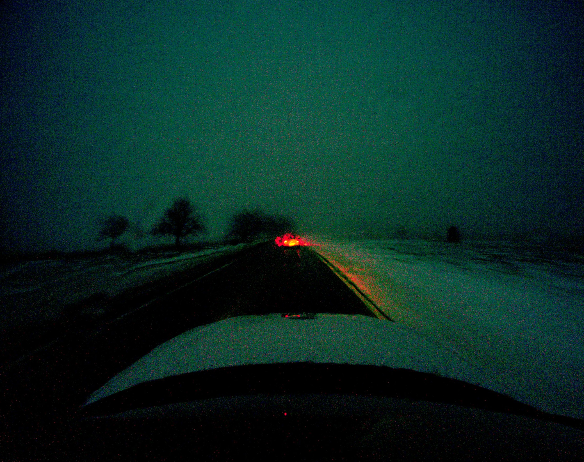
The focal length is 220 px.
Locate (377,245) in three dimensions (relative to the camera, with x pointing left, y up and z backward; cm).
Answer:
(-1003, -190, -2684)

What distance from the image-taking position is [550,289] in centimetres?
620

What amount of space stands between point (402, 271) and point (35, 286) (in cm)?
1391

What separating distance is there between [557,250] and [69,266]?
113ft

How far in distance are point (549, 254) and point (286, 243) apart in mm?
19001

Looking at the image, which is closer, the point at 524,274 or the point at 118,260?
the point at 524,274

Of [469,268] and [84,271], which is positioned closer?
[469,268]

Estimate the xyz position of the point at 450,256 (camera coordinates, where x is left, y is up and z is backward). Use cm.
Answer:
(-1005, -172, -1427)

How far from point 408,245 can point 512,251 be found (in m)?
9.55

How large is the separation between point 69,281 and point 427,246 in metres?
26.6

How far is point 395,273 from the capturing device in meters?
8.49

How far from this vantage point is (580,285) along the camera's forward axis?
6.65m

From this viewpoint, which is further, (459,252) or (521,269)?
(459,252)

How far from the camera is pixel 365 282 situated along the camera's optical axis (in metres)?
6.42

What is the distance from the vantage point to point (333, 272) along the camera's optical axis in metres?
8.30

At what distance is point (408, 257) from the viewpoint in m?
14.1

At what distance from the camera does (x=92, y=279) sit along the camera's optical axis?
8.34 metres

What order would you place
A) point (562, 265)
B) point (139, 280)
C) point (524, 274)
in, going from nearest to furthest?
point (139, 280) < point (524, 274) < point (562, 265)

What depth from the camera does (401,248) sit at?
69.7ft

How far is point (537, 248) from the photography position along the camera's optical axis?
18844 mm

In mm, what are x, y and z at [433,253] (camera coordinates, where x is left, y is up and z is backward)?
(-10092, -1715, -15998)

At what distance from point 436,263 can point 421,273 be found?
13.6ft

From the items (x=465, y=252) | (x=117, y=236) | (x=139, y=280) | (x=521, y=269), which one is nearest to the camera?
(x=139, y=280)
